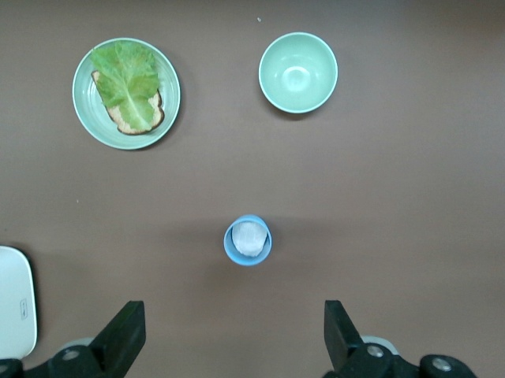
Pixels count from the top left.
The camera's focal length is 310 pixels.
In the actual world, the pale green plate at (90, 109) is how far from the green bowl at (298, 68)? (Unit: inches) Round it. 16
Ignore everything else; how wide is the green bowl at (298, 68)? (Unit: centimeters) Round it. 13
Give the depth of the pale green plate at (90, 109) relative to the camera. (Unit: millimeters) 570
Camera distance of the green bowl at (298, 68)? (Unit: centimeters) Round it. 56
